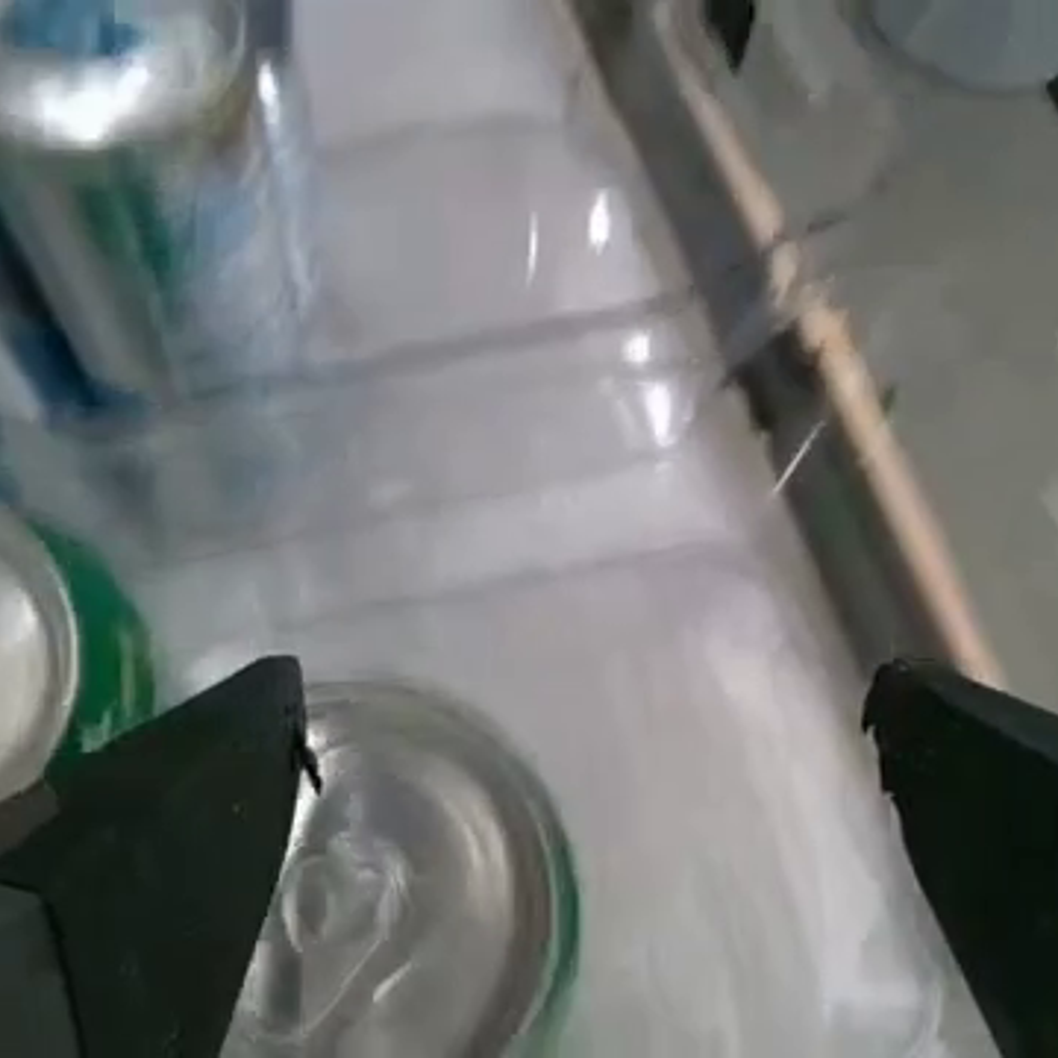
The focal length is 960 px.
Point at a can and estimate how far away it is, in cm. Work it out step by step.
Position in the image: (95, 89)
Opposite edges: (1, 211), (269, 158)
Size in the image = √((269 − 1)² + (211 − 158)²) = 273 px
Real size ≈ 4.9 cm
Depth = focal length × real size / size in the image = 960 × 4.9 / 273 = 17.2 cm
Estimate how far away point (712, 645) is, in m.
0.278
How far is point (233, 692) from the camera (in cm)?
9.4
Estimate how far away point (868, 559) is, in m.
0.287
